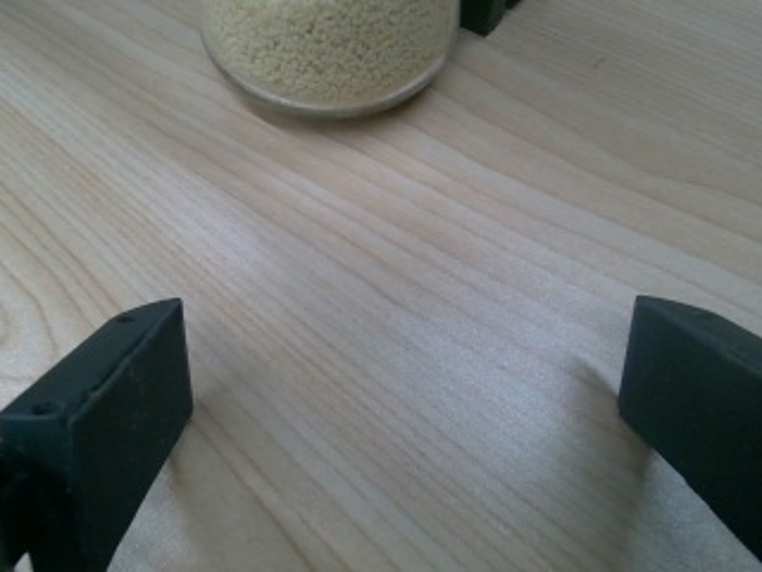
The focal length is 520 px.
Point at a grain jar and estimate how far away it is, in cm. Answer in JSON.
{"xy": [332, 46], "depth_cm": 10.7}
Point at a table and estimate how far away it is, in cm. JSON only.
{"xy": [446, 296], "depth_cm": 10.4}
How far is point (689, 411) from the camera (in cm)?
7.0
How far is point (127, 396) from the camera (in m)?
0.062
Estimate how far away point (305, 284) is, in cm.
10.6
